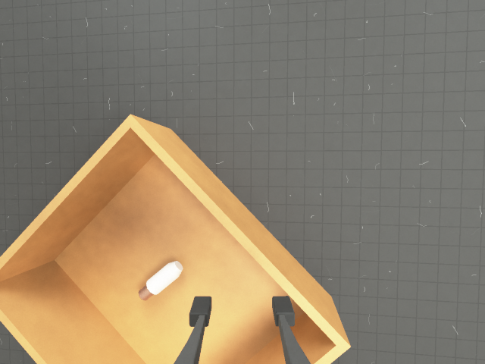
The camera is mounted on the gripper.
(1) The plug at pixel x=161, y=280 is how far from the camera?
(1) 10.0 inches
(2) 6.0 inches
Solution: 1
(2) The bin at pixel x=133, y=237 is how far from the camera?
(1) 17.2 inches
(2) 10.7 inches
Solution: 2
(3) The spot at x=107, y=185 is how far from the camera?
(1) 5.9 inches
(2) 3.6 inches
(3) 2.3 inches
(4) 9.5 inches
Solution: 4
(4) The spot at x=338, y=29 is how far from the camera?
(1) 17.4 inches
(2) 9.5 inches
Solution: 2
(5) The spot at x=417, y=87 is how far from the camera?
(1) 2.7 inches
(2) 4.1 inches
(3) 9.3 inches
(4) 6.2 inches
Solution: 3
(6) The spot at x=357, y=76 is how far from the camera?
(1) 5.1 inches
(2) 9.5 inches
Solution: 2
